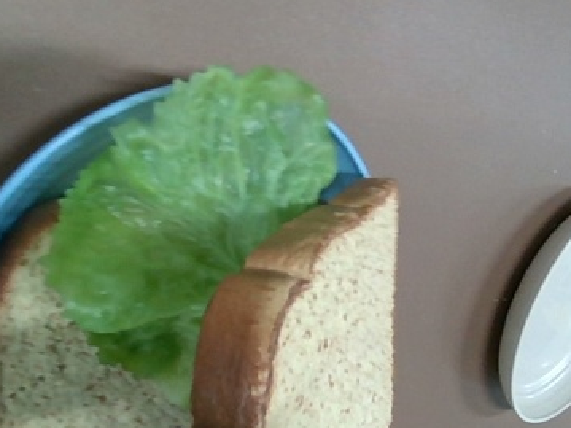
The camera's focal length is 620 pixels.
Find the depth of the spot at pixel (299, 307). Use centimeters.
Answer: The spot at pixel (299, 307) sits about 14.9 centimeters away.
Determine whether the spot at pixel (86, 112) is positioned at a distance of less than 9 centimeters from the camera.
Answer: No
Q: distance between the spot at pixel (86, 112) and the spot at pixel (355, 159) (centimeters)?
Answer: roughly 11.3 centimeters
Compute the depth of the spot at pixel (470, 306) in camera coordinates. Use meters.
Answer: Close to 0.427 meters.
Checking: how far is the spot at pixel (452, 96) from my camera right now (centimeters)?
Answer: 34.1 centimeters, roughly.
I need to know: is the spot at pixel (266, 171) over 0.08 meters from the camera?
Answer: Yes
